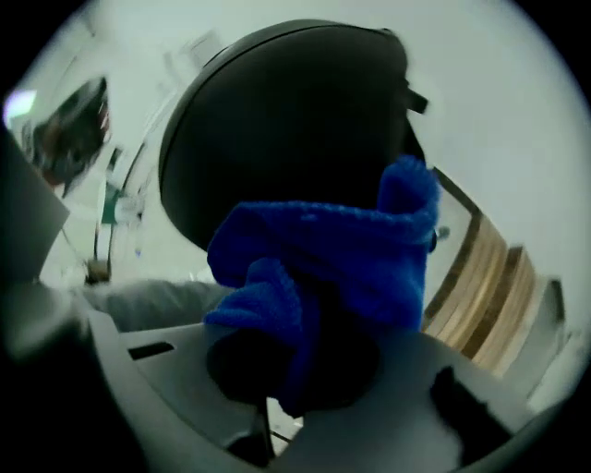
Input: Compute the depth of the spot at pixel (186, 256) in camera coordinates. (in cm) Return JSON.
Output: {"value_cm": 105.5}
